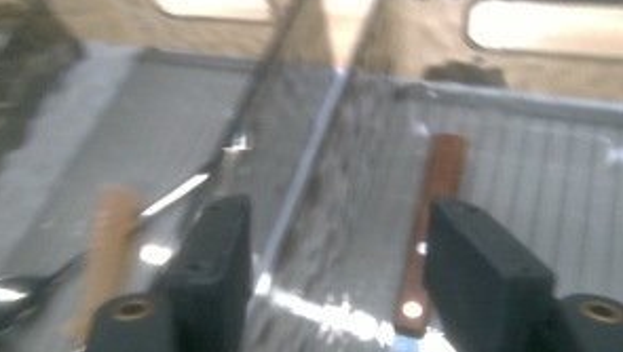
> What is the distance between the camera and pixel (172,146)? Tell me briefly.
27.6 cm or so.
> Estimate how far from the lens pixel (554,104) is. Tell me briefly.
Maybe 24.0 cm.
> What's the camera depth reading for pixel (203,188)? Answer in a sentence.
The depth is 16.4 cm.
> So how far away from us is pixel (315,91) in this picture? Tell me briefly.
25.0 cm or so.
